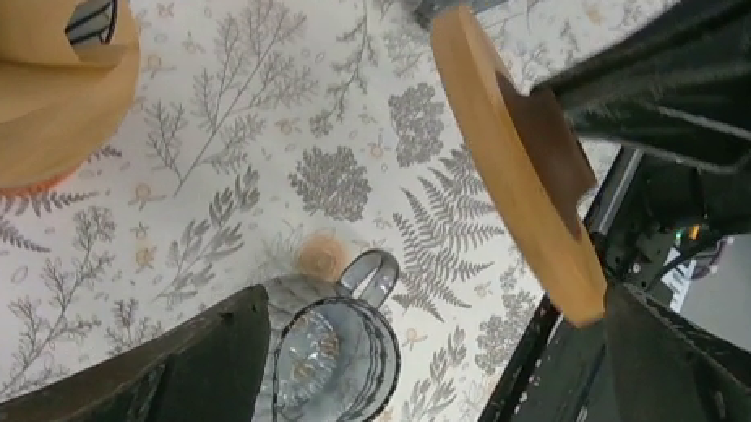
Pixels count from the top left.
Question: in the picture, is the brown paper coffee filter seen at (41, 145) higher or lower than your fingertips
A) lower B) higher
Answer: B) higher

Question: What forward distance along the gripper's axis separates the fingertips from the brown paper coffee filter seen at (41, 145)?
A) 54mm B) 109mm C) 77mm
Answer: B) 109mm

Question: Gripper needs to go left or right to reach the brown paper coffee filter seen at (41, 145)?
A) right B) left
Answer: B) left

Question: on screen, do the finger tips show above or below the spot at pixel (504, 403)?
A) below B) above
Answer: B) above

